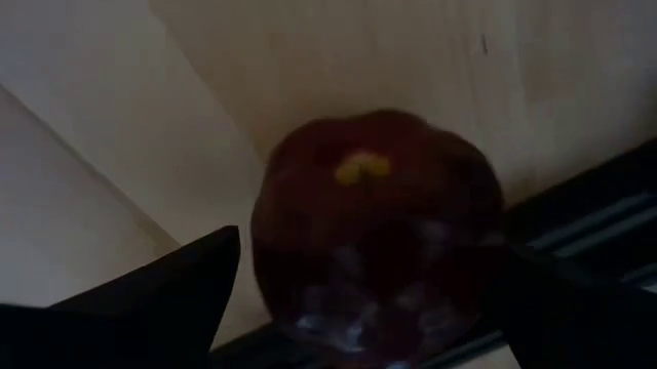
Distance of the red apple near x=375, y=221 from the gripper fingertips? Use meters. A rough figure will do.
0.03
